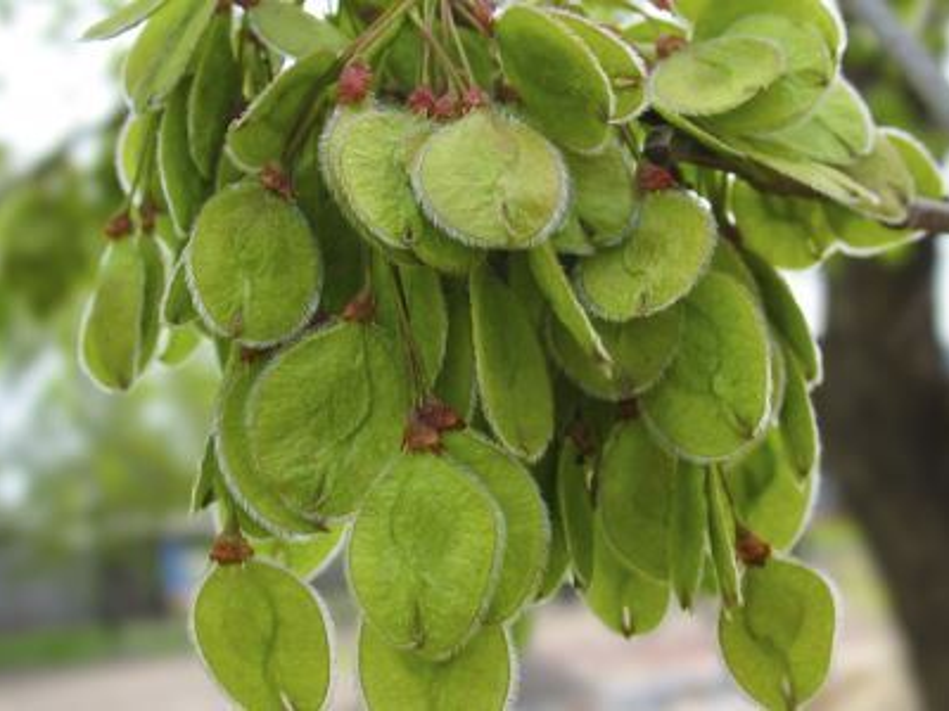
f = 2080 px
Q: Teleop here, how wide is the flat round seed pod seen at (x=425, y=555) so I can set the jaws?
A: approximately 1.8 cm
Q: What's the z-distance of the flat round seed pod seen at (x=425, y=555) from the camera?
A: approximately 25.1 cm
